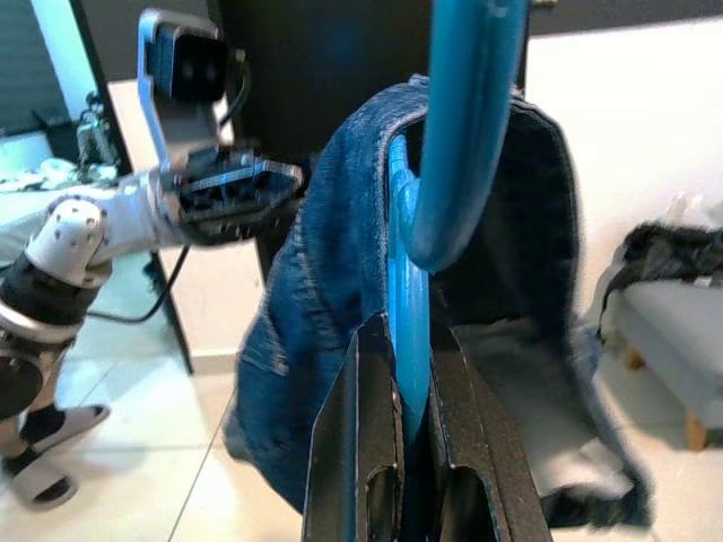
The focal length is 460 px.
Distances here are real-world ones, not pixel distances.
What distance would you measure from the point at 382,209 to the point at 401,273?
0.04 meters

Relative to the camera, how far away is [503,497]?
0.06 m

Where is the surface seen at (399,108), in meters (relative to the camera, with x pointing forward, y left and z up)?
(0.125, -0.011, 0.043)

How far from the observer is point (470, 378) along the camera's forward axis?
0.08m

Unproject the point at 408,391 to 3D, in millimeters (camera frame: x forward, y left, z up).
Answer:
(74, -8, -21)

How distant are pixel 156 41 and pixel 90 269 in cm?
18.1

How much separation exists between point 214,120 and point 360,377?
0.887 feet

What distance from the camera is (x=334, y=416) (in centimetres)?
7.2

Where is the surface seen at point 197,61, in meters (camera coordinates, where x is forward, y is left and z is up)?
(0.274, 0.099, 0.122)

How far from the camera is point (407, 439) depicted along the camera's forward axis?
0.07 m

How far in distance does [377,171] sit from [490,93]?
6.0 centimetres

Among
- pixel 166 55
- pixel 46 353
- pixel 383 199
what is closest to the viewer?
pixel 383 199

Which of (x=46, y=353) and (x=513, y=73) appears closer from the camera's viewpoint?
(x=513, y=73)

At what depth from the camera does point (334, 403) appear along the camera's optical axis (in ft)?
0.24

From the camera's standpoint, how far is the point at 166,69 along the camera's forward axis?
0.885 feet

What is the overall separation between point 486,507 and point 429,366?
0.074 ft

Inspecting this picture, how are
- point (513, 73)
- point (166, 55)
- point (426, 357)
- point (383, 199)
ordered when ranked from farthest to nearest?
point (166, 55) → point (383, 199) → point (426, 357) → point (513, 73)

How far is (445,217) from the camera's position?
0.199 ft

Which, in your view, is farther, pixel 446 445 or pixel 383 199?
pixel 383 199

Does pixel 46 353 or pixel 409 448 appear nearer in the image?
pixel 409 448

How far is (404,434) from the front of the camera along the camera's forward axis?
72 mm

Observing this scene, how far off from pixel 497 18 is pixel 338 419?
5.9 cm

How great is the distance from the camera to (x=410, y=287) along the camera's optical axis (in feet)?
0.26
